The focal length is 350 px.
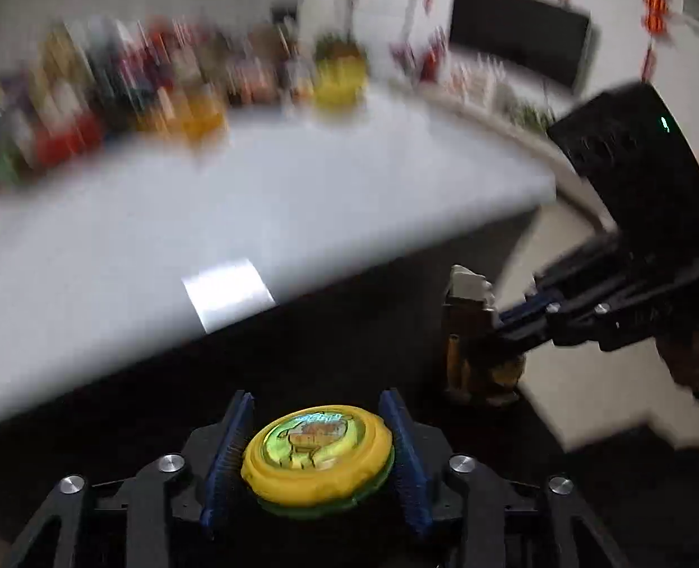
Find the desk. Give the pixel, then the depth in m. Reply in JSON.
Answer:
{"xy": [102, 244], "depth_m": 0.167}

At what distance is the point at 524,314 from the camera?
14.9 cm

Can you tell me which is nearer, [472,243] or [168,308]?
[168,308]

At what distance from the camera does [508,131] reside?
2335 mm

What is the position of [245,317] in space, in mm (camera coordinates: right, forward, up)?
(-47, 149, -14)

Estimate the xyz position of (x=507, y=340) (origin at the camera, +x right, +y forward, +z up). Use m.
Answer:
(0.075, 0.149, -0.025)

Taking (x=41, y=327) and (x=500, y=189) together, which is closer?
(x=41, y=327)

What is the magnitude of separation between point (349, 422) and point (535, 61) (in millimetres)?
2882

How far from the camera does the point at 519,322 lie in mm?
150

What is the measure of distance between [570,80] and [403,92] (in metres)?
1.64

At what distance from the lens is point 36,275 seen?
0.462ft

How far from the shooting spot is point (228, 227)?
0.626 feet

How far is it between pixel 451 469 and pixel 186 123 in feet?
1.21

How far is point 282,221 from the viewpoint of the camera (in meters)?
0.20

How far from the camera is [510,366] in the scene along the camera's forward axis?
0.16m

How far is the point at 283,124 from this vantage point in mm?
344

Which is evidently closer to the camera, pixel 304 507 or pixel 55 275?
pixel 304 507

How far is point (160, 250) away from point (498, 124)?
9.409ft
